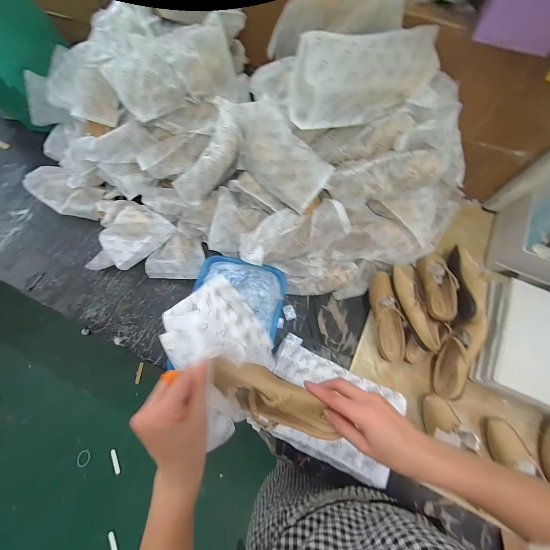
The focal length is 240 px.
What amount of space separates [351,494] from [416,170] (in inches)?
24.93

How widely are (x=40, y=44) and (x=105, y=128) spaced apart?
52.8cm

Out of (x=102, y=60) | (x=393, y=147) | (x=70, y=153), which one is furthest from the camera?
(x=70, y=153)

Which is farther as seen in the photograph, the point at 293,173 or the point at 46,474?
the point at 46,474

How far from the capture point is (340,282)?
0.692m

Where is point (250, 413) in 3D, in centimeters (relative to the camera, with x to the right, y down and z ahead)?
(-3.5, 19.5, 33.9)

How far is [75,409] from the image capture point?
138.6 cm

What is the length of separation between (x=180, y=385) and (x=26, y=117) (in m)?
1.220

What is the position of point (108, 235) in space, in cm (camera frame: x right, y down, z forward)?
(-48.9, -11.6, 70.9)

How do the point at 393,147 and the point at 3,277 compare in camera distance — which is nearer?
the point at 393,147

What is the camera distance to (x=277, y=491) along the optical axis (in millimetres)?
578

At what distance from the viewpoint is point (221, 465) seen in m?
1.167

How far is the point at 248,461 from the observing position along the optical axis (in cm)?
118.6

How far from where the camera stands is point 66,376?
1.420m

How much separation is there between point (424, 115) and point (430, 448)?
575mm

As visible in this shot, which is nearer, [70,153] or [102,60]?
[102,60]

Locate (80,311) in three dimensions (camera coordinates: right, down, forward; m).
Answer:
(-0.570, 0.107, 0.708)

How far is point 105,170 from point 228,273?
455 mm

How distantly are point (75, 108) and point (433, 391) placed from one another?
1129mm

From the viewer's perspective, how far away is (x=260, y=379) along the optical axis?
32.2 centimetres

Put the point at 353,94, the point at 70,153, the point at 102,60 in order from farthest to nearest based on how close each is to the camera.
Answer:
the point at 70,153 > the point at 102,60 > the point at 353,94

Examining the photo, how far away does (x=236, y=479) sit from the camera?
114.7 cm

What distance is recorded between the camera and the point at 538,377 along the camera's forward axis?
656 mm
